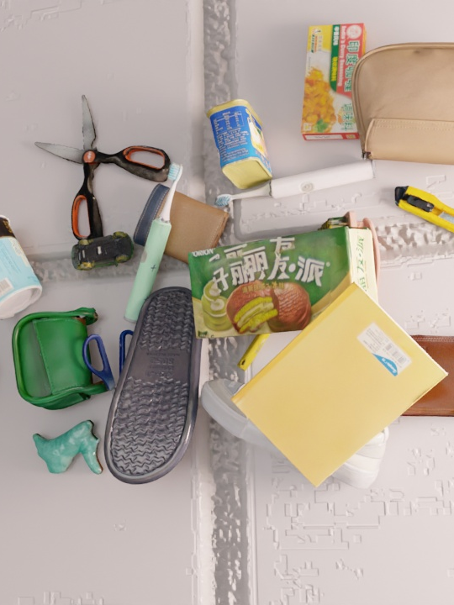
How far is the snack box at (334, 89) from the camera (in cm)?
103.5
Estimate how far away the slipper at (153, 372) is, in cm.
100.2
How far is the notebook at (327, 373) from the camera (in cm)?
86.7
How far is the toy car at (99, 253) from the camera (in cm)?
107.5
